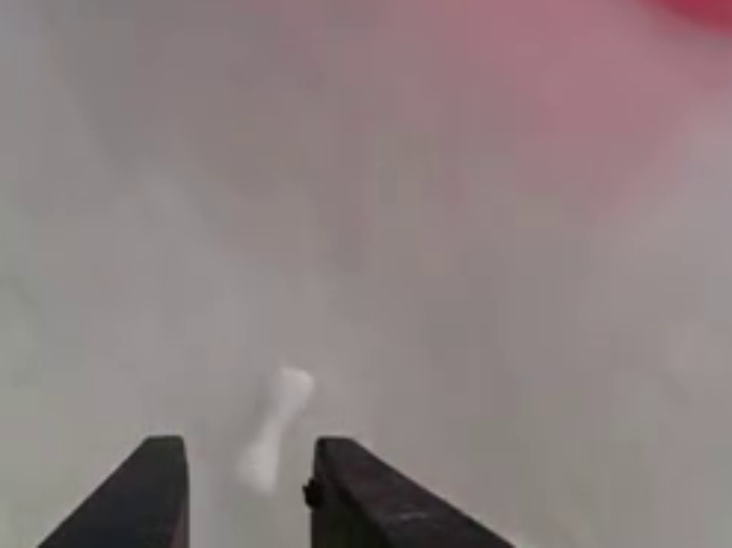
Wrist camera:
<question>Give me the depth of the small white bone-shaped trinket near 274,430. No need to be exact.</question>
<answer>About 19 centimeters from the camera.</answer>
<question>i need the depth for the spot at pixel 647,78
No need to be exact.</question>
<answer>The camera is 21 centimeters from the spot at pixel 647,78.</answer>
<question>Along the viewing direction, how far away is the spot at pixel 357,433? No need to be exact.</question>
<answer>That's 19 centimeters.</answer>
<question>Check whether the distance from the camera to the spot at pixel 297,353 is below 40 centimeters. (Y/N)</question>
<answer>Y</answer>
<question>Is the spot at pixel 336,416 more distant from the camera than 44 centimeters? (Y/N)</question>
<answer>N</answer>
